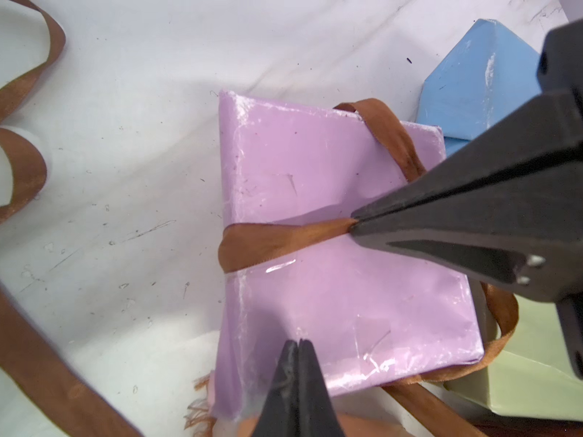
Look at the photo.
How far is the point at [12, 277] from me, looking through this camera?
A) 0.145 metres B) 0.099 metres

A

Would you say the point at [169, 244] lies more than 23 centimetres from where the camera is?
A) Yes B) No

B

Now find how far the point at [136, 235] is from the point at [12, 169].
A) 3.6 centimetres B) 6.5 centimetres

B

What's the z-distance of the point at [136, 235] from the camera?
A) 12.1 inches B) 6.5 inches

B

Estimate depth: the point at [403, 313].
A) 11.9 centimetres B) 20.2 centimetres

A

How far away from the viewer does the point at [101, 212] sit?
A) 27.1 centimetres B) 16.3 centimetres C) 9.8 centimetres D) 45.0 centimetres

B

